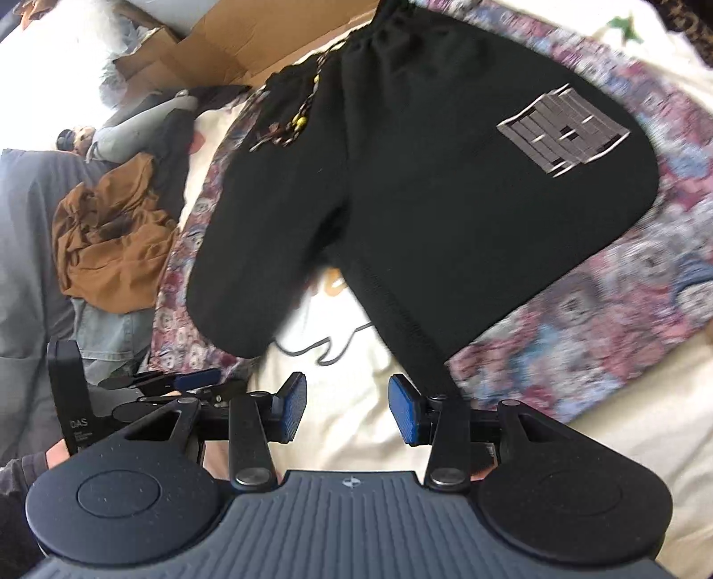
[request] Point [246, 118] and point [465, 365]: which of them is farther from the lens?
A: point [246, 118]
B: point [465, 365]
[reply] A: point [246, 118]
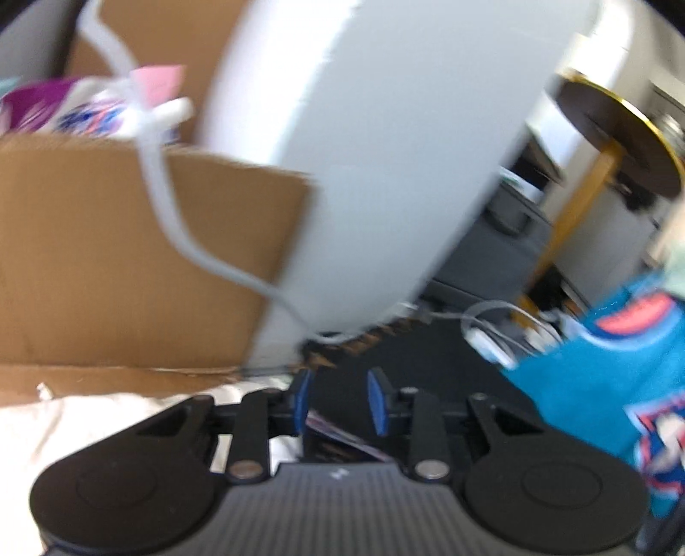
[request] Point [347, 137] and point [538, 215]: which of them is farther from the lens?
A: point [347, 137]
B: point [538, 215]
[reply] B: point [538, 215]
